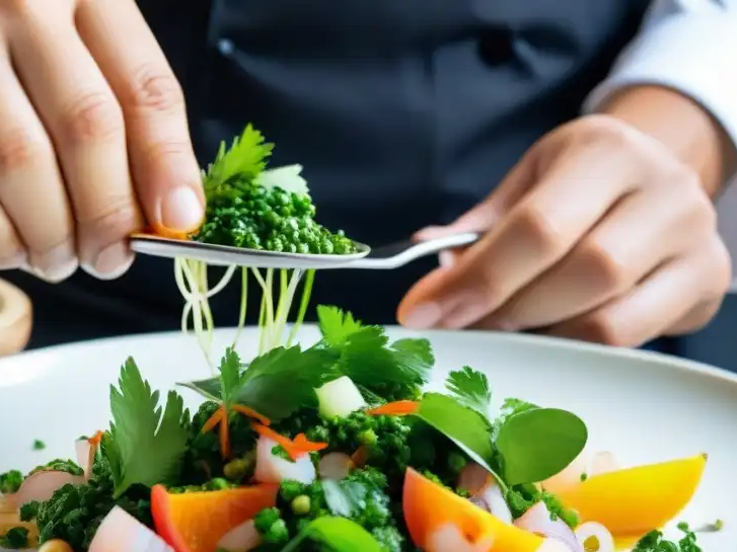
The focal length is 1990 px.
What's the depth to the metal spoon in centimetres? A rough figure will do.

59

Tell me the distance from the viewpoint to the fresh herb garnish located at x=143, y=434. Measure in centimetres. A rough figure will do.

56

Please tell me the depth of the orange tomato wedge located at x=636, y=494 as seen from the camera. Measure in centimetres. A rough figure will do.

57

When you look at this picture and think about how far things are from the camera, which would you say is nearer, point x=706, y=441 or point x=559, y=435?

point x=559, y=435

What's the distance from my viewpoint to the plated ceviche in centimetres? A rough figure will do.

53

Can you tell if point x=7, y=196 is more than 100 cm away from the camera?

nope

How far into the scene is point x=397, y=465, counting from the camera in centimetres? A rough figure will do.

55

